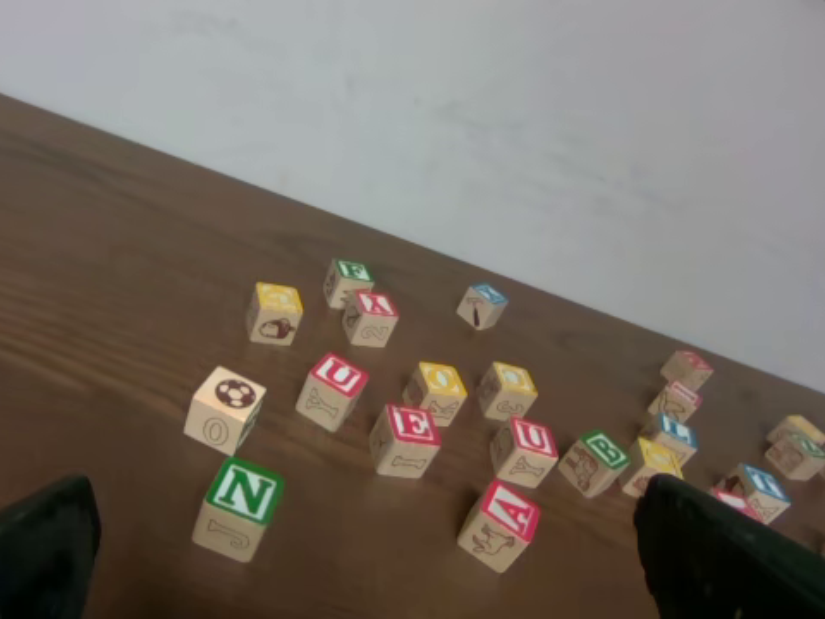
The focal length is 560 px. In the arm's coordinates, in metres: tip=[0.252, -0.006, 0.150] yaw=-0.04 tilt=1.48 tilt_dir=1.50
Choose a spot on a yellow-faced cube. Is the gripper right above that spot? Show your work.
Yellow-faced cube: pixel (433, 394)
Where the gripper would land: below the picture
Offset right in the picture ~ 0.100 m
Offset up in the picture ~ 0.219 m
Picture right, in the arm's axes = (cos(yaw), sin(yaw)) = (cos(-0.04), sin(-0.04)) = (0.999, -0.040)
Picture up, in the arm's axes = (-sin(yaw), cos(yaw)) = (0.040, 0.999)
Move = offset right * picture right + offset up * picture up = 0.100 * (0.999, -0.040) + 0.219 * (0.040, 0.999) = (0.109, 0.215) m
Goal = tip + move = (0.252, -0.006) + (0.109, 0.215) = (0.361, 0.209) m
Distance to move = sqrt(0.109**2 + 0.215**2) = 0.241 m
Lined up (within 0.02 m)? 0.241 >= 0.02, so no
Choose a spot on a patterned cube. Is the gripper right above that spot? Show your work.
Patterned cube: pixel (521, 447)
Where the gripper would land: below the picture
Offset right in the picture ~ 0.157 m
Offset up in the picture ~ 0.188 m
Picture right, in the arm's axes = (cos(yaw), sin(yaw)) = (cos(-0.04), sin(-0.04)) = (0.999, -0.040)
Picture up, in the arm's axes = (-sin(yaw), cos(yaw)) = (0.040, 0.999)
Move = offset right * picture right + offset up * picture up = 0.157 * (0.999, -0.040) + 0.188 * (0.040, 0.999) = (0.164, 0.182) m
Goal = tip + move = (0.252, -0.006) + (0.164, 0.182) = (0.416, 0.176) m
Distance to move = sqrt(0.164**2 + 0.182**2) = 0.245 m
Lined up (within 0.02 m)? 0.245 >= 0.02, so no
